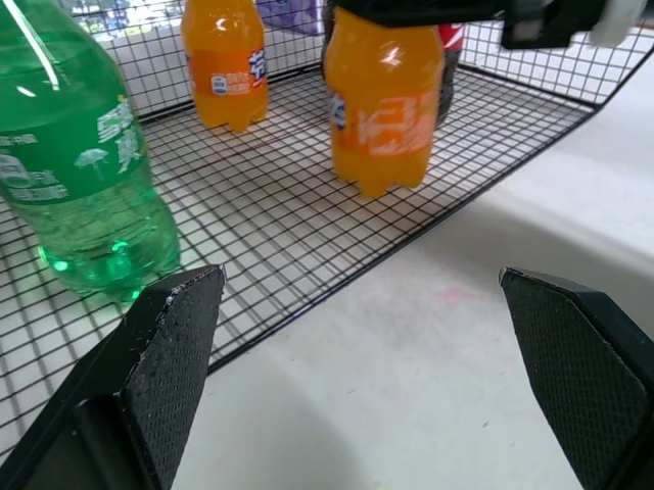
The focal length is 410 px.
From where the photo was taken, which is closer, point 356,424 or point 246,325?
point 356,424

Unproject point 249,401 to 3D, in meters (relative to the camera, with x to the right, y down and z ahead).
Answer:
(-0.033, 0.067, 0.172)

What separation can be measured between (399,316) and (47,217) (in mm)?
168

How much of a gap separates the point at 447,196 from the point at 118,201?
0.678 ft

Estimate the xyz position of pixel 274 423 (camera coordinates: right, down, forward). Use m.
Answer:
(-0.022, 0.073, 0.165)

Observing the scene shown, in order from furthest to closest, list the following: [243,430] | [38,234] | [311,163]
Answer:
[311,163] > [38,234] > [243,430]

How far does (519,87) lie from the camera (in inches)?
16.69

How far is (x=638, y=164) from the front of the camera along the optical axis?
0.976ft

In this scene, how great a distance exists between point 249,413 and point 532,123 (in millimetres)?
344

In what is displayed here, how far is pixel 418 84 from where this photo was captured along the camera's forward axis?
0.227m

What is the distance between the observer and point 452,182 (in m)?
0.296

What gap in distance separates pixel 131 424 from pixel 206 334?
3.4 cm

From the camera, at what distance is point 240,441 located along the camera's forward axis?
159 millimetres

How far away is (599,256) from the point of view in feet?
0.754

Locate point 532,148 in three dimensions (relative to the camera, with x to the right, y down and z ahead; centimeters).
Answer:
(16.8, -8.0, 32.7)

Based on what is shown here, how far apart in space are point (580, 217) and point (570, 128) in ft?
0.440

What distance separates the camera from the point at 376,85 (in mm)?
228

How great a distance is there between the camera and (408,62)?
220 millimetres

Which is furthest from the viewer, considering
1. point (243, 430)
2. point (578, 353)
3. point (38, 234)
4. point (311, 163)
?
point (311, 163)

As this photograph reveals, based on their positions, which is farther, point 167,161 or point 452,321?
point 167,161

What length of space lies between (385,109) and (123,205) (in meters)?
0.151

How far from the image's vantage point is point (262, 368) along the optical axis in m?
0.185

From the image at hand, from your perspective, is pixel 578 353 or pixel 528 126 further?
pixel 528 126
